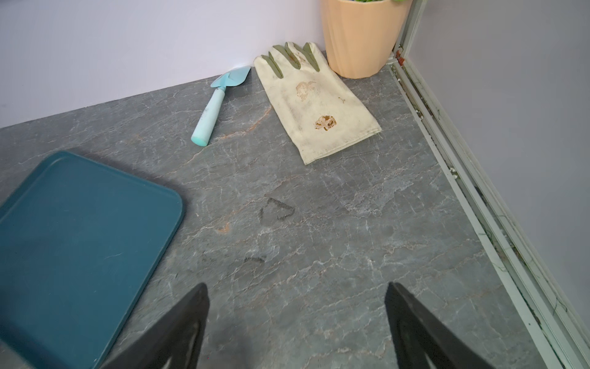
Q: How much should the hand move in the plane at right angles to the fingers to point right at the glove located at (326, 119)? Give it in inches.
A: Translate 1.8 inches to the right and 0.8 inches up.
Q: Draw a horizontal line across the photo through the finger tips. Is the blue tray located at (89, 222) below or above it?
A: In the photo, the blue tray located at (89, 222) is above the finger tips.
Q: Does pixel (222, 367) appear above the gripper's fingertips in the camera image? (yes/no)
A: No.
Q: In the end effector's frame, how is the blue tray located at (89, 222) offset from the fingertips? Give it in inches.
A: The TCP reaches the blue tray located at (89, 222) after a tool-frame translation of 12.4 inches to the left, 4.1 inches down and 7.4 inches forward.
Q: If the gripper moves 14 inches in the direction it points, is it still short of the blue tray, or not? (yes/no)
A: No
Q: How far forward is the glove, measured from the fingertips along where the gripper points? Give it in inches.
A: I'd say 10.8 inches.
